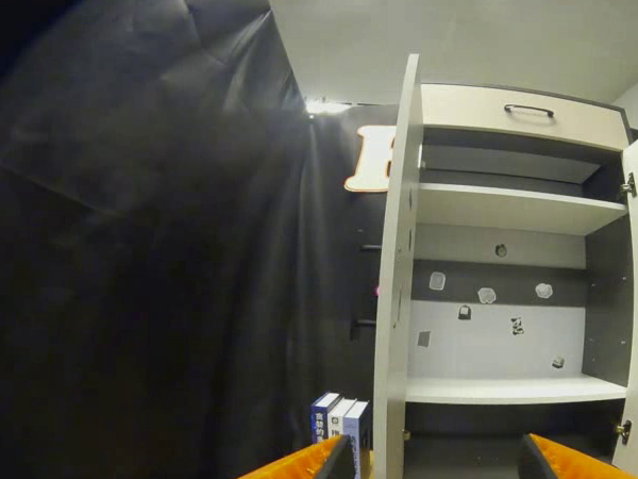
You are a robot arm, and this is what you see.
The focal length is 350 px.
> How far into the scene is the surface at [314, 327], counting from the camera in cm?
105.3cm
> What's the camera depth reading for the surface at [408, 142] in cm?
43.0cm
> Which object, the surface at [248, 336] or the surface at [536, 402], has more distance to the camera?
the surface at [248, 336]
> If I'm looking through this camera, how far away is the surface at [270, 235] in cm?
102.3cm
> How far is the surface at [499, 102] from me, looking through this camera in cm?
62.8cm
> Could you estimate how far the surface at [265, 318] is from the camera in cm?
95.6cm
